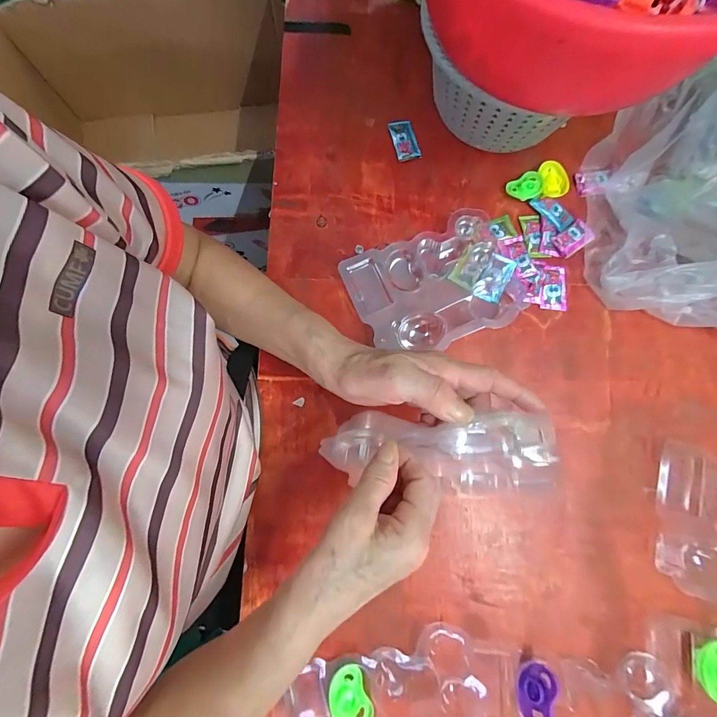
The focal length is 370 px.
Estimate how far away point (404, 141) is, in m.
0.46
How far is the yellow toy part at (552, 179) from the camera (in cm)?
44.9
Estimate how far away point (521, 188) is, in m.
0.44
